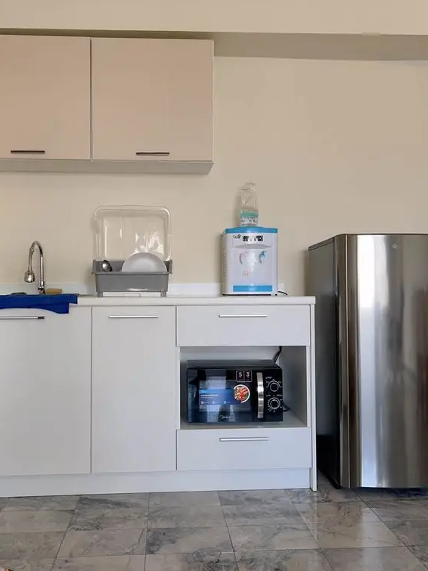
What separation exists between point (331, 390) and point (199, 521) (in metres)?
0.82

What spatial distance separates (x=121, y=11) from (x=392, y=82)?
5.10 feet

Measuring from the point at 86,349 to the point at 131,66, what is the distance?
138cm

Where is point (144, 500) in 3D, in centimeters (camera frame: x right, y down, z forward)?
(-29, 90, 208)

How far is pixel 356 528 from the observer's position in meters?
1.87

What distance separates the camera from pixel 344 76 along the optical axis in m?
2.82

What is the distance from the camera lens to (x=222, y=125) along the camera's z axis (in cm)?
274

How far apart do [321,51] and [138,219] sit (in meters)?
1.35

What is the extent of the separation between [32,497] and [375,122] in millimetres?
2596

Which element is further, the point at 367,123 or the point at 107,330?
the point at 367,123

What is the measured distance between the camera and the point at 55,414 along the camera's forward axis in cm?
208

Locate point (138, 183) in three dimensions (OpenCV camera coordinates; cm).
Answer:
(-41, -56, 269)

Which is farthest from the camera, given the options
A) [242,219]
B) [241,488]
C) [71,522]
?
[242,219]

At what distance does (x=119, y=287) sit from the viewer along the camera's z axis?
231 cm

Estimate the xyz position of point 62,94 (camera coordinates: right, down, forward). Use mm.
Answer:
(-732, -921, 2343)

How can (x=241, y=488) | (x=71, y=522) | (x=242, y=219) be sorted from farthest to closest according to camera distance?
1. (x=242, y=219)
2. (x=241, y=488)
3. (x=71, y=522)

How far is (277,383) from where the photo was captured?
233cm

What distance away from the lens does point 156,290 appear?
7.64ft

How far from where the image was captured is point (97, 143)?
237cm

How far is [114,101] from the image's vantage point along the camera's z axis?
7.80 feet

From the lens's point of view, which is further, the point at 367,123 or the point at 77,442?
the point at 367,123

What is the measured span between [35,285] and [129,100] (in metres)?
1.08

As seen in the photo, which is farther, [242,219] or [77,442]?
[242,219]
